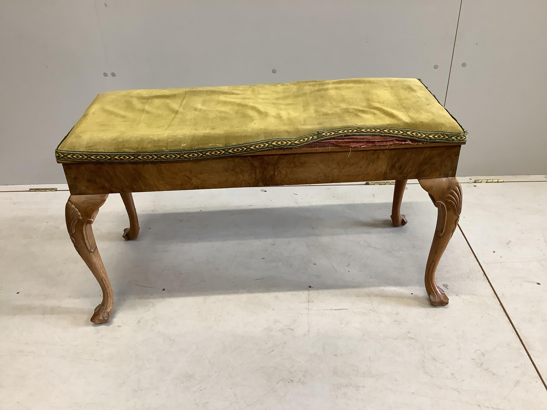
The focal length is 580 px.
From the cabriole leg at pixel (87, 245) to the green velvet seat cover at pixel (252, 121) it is 50 cm.
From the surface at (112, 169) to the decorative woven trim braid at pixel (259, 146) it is 34 cm.
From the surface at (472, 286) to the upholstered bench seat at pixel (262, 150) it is 71 cm.
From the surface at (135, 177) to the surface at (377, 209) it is 87 cm.
